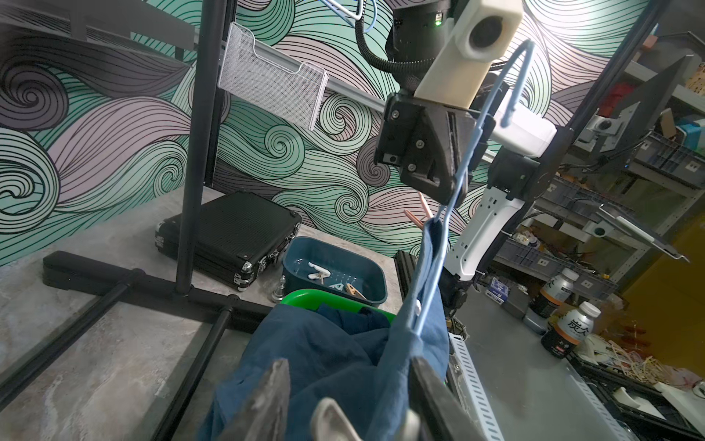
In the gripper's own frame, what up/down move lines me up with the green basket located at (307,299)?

Down 20.9 cm.

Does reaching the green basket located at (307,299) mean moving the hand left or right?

Left.

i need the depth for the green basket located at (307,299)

About 42.2 cm.

